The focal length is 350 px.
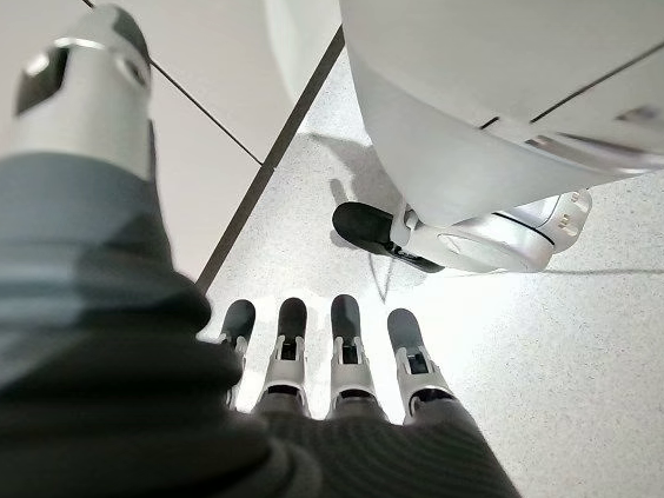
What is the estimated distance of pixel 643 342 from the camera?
53.7 cm

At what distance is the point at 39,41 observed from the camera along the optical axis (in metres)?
0.20

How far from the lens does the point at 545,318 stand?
549 millimetres

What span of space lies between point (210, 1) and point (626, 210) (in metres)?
0.61

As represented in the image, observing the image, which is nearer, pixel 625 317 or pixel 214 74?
pixel 214 74

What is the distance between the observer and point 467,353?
557 mm

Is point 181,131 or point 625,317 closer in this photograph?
point 181,131

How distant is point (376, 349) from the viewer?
1.878 feet

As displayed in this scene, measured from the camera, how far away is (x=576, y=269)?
1.801 feet

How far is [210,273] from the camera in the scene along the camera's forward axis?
563mm

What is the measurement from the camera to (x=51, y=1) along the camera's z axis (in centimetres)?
19.5

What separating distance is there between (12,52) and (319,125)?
1.523ft

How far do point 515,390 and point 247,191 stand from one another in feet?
1.67

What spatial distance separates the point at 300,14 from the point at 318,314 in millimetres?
424

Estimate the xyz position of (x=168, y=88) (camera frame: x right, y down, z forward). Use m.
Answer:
(-0.147, -0.144, 0.305)

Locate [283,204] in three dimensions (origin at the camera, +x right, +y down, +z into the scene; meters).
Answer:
(-0.087, -0.078, 0.603)

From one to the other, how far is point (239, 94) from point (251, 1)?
8.9cm

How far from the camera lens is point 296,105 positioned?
0.54 meters

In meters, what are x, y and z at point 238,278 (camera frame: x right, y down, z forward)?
(-0.165, 0.052, 0.594)

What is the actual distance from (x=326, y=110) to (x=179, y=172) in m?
0.33

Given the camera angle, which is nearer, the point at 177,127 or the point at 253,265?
the point at 177,127
